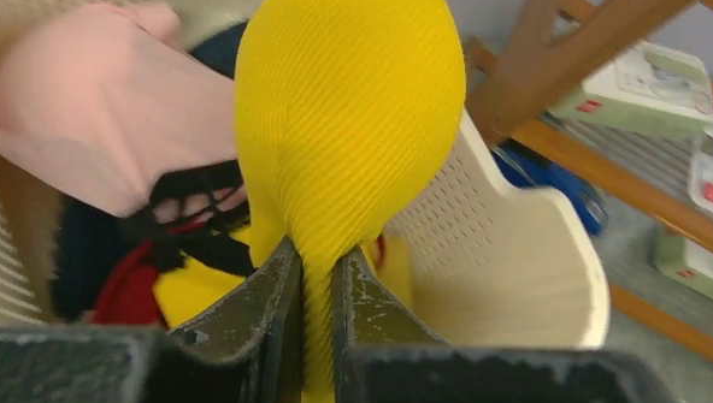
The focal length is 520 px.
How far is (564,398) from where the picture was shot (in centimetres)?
3.3

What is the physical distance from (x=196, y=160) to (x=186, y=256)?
74 millimetres

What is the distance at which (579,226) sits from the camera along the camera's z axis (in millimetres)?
269

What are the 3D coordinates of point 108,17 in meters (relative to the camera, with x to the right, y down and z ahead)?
(-0.166, -0.124, 0.339)

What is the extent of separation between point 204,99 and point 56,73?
91mm

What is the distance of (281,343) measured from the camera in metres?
0.07

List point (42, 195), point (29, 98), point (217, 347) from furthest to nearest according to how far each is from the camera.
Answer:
point (42, 195)
point (29, 98)
point (217, 347)

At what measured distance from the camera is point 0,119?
0.32m

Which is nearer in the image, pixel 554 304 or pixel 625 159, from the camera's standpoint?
pixel 554 304

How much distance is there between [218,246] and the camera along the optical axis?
29.8cm

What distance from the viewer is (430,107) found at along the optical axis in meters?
0.13

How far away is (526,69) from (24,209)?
33.0 centimetres

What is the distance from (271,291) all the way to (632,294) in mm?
507

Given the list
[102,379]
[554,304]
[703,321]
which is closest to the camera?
[102,379]

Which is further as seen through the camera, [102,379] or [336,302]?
[336,302]

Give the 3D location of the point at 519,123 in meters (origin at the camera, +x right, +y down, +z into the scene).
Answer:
(0.098, -0.048, 0.314)

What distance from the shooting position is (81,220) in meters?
0.32

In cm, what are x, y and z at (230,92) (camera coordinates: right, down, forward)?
(-9.1, -7.9, 36.9)

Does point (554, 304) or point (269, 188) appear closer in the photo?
point (269, 188)

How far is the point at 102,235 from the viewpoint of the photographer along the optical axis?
1.033ft

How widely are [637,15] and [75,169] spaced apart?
31.6 cm

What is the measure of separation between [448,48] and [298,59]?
1.60 inches

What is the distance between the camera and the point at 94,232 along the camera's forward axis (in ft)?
1.04
